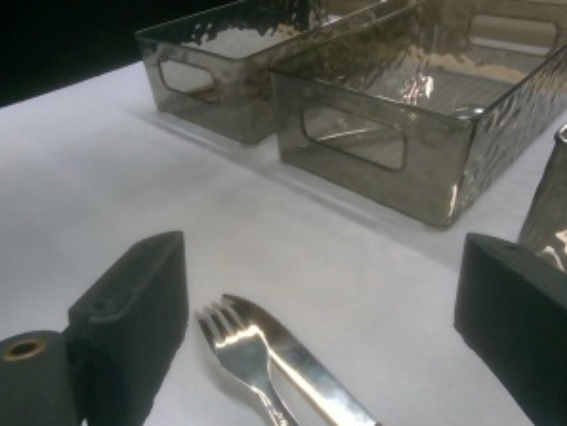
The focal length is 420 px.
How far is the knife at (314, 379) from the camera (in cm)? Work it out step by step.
Physical size ≈ 1.5 cm
Edge pixels: (302, 392), (325, 369)
Size in pixels = √((325 - 302)² + (392 - 369)²) = 33 px
Depth = focal length · physical size / size in pixels = 420 · 1.5 / 33 = 19.1 cm
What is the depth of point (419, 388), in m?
0.189
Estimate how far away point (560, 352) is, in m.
0.069
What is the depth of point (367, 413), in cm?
17.9
